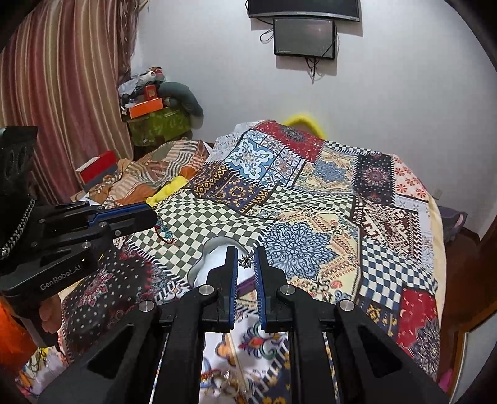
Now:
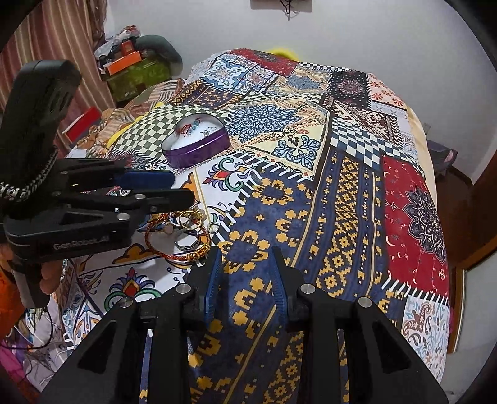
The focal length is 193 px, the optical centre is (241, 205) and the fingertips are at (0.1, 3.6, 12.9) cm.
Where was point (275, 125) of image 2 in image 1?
[308, 262]
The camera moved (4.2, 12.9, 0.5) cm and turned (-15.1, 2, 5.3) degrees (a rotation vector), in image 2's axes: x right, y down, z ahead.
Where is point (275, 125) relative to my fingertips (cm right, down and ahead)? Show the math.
Same point in image 1: (308, 262)
Lens distortion: too large to triangulate
Depth by eye ~ 28.2 cm
Right of the camera ~ 5.4 cm
Down from the camera ~ -12.7 cm
Offset = (right, down, depth) - fingertips = (5.4, -12.7, 28.2) - (0.1, 3.6, 12.9) = (5.3, -16.3, 15.3) cm
Is that point where the fingertips would close? no
